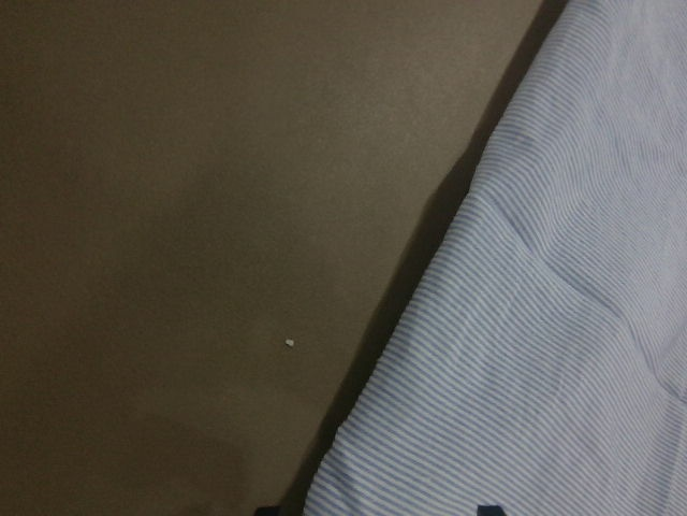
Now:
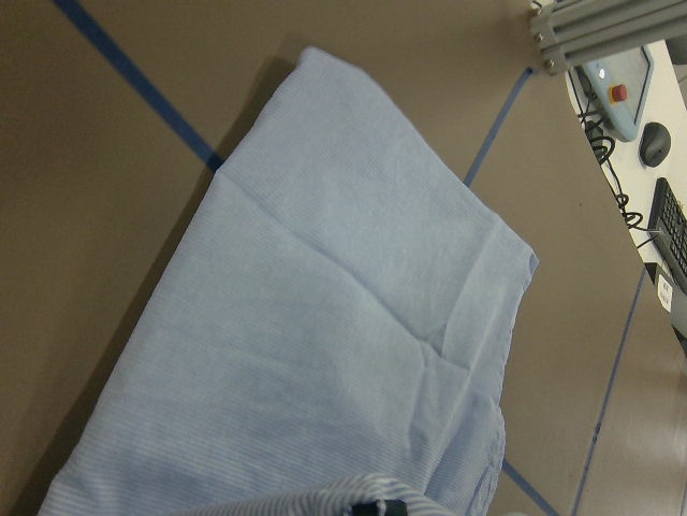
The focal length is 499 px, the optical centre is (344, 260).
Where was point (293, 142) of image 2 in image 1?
out of view
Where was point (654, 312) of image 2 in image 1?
out of view
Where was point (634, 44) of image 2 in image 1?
out of view
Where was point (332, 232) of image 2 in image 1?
out of view
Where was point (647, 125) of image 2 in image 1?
out of view
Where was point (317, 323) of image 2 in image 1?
out of view
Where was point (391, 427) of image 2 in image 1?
out of view
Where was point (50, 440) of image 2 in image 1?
[523, 37]
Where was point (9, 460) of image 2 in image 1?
[497, 42]
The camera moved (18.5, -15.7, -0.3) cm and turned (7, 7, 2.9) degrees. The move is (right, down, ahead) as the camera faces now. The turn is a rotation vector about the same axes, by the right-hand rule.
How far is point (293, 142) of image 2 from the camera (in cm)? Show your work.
Match in image 1: out of view, so can't triangulate
Estimated depth ≈ 33.4 cm
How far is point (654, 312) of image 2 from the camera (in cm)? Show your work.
Match in image 1: out of view, so can't triangulate
Estimated depth ≈ 78.0 cm
